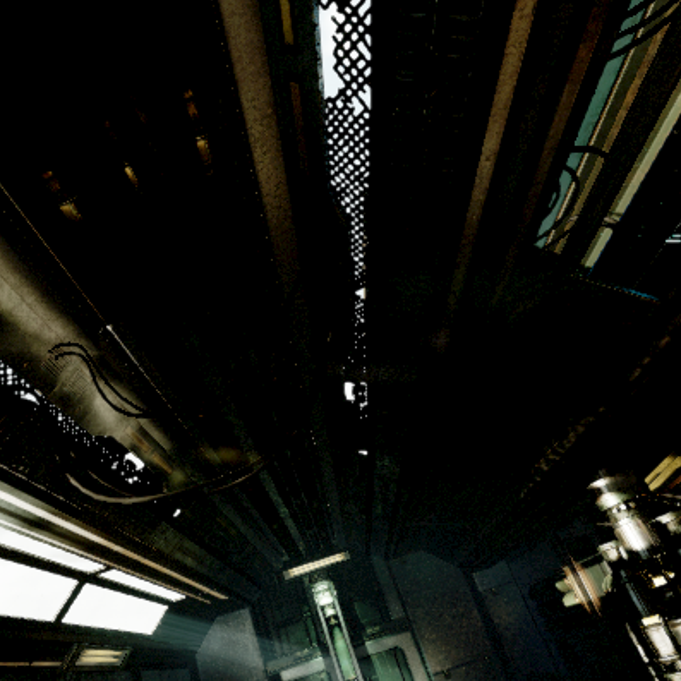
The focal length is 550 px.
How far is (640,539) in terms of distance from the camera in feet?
15.5

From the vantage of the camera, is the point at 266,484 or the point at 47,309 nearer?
the point at 47,309

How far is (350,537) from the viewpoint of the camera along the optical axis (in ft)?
40.0

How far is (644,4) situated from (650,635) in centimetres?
484

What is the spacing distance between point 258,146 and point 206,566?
760 cm

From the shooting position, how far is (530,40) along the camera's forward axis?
2580mm

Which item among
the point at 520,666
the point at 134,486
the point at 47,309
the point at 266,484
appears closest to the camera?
the point at 47,309

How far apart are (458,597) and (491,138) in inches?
486

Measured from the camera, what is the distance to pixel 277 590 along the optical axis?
12.9 meters

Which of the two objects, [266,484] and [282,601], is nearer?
[266,484]

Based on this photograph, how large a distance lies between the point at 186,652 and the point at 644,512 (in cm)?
1064

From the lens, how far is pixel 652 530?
15.5 feet

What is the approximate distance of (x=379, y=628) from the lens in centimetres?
1241

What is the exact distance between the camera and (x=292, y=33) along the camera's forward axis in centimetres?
275

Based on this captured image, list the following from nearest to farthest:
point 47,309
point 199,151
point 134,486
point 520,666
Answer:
point 199,151, point 47,309, point 134,486, point 520,666

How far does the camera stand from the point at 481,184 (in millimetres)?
3184

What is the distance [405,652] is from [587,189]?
37.0 ft

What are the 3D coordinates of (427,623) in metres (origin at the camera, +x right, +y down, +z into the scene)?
(2.05, 6.78, 12.46)

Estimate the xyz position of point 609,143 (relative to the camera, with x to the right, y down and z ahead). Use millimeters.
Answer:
(1866, -1337, 4347)

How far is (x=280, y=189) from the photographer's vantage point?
3.56 m

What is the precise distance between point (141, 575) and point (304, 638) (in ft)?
21.5

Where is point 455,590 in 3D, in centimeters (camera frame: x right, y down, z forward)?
(274, 612, 1285)

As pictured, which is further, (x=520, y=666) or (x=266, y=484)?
(x=520, y=666)
